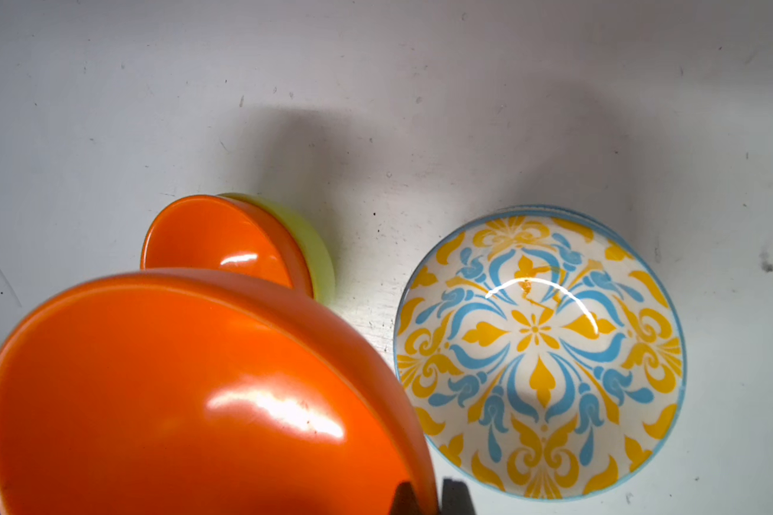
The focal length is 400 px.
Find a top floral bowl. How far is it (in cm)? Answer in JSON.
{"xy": [540, 339], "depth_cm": 21.0}
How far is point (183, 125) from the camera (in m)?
0.308
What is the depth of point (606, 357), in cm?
19.7
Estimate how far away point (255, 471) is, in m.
0.120
